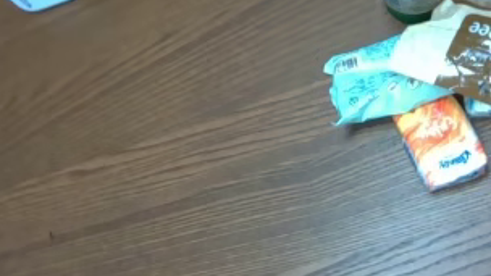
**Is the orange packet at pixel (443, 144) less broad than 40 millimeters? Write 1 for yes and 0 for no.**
0

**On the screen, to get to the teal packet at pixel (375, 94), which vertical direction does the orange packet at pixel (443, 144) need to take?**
up

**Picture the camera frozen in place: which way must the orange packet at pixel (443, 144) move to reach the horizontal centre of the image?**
left

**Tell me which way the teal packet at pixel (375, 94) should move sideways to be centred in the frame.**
left

